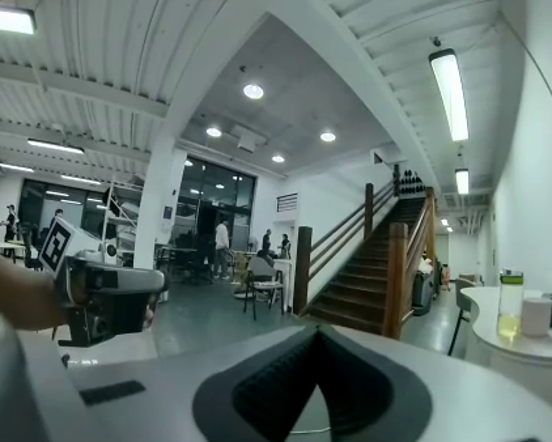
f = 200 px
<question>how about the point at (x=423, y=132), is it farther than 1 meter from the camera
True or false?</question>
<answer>True.</answer>
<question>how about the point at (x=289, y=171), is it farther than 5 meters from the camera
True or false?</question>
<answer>True.</answer>
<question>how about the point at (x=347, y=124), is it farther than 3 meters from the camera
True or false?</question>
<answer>True.</answer>
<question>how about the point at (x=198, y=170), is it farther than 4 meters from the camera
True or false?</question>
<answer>True.</answer>
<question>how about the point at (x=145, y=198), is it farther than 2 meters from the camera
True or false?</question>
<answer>True.</answer>
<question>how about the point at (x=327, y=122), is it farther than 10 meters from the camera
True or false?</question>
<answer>False.</answer>
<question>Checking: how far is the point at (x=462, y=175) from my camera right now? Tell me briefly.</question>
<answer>2.11 meters from the camera.</answer>
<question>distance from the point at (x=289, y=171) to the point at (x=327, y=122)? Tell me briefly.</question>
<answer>Approximately 3.46 meters.</answer>
